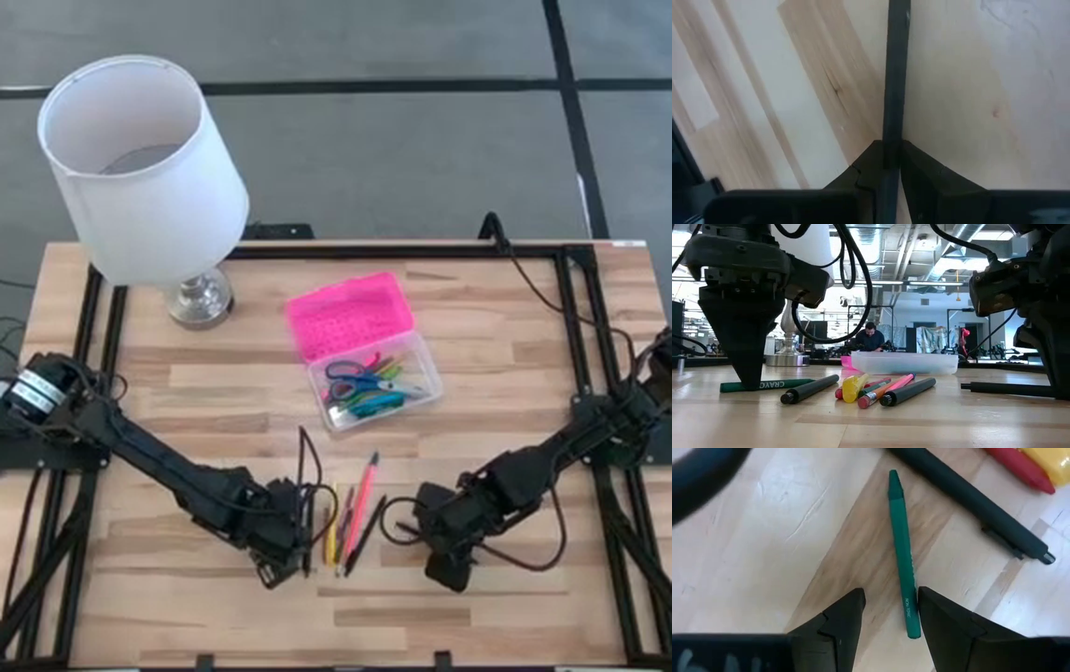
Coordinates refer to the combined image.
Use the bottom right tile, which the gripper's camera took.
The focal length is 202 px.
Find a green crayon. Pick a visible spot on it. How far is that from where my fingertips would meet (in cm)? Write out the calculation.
Where the fingertips would meet: at (890, 597), depth ≈ 11.0 cm
Green crayon: at (902, 548), depth ≈ 8.9 cm
Forward = object depth - fingertip depth = 8.9 - 11.0 = -2.1 cm
Right of the fingertips ≈ 0.3 cm
Down from the fingertips ≈ -2.5 cm
Straight-line distance = √(forward² + right² + down²) = √((-2.1)² + 0.3² + (-2.5)²) = 3.3 cm
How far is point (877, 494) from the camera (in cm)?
8.6
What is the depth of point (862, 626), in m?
0.100
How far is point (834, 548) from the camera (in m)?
0.091
